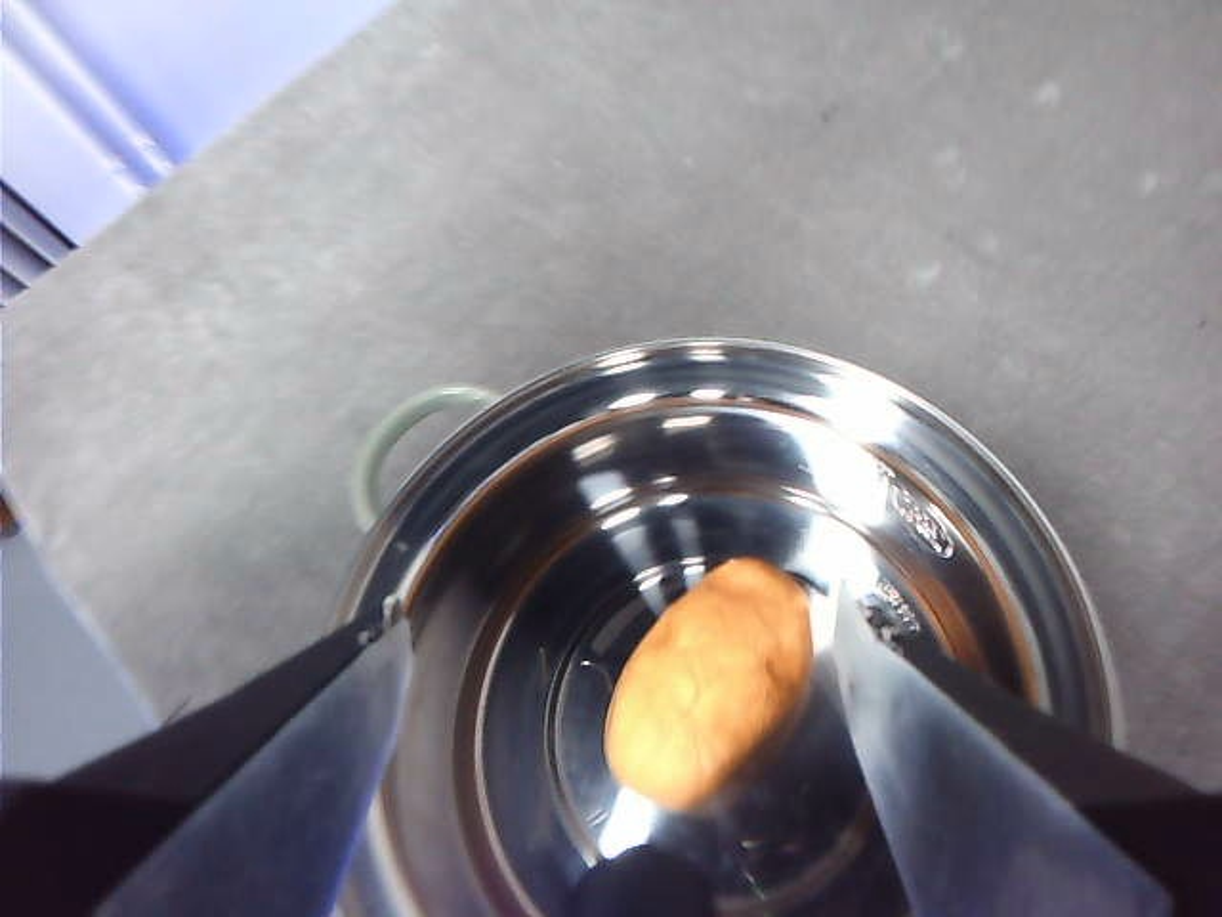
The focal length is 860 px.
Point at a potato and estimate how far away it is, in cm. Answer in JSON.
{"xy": [711, 681], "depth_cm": 28.5}
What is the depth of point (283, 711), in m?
0.092
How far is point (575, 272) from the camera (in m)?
0.502
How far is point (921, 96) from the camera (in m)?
0.506
